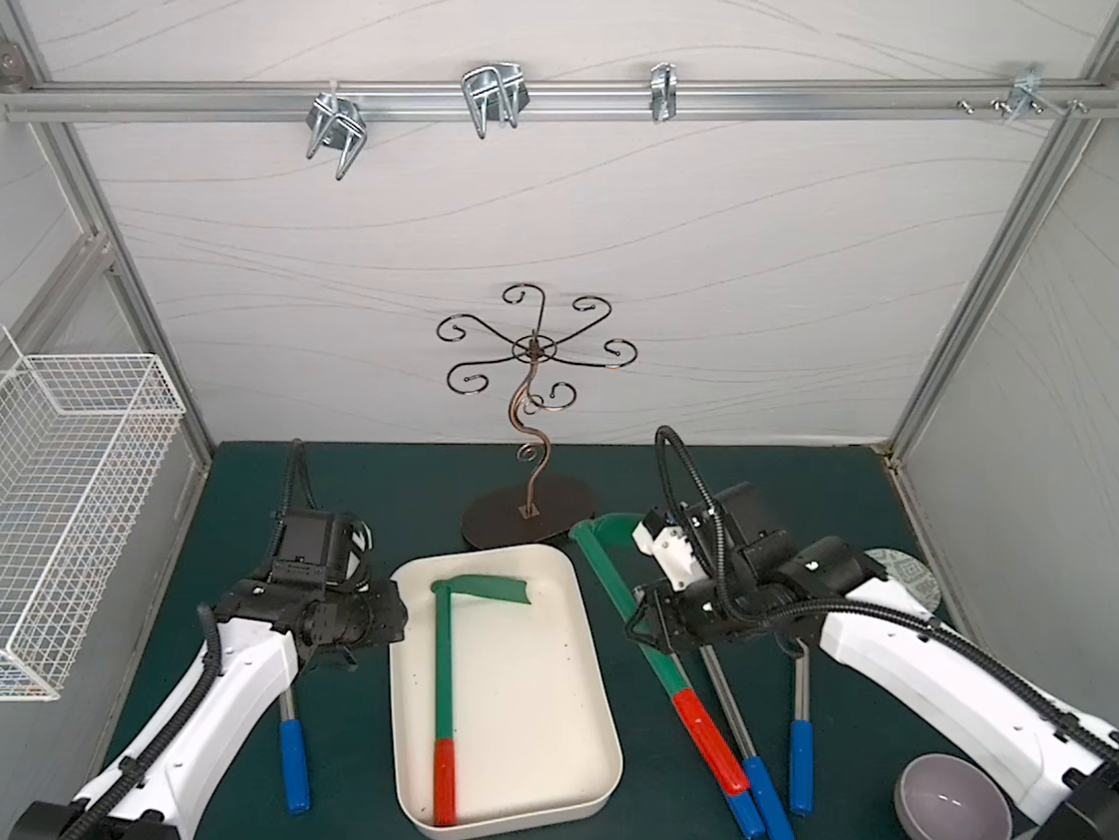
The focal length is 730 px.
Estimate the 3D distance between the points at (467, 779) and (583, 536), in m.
0.326
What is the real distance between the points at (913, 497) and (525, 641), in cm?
73.5
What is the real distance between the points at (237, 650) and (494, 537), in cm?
58.4
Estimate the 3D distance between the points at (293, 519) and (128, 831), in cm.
30.4
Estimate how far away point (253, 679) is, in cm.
53.3
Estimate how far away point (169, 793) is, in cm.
44.2
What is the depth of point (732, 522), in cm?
62.7
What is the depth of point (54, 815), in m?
0.421
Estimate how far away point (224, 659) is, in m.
0.536
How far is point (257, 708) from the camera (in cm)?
54.2
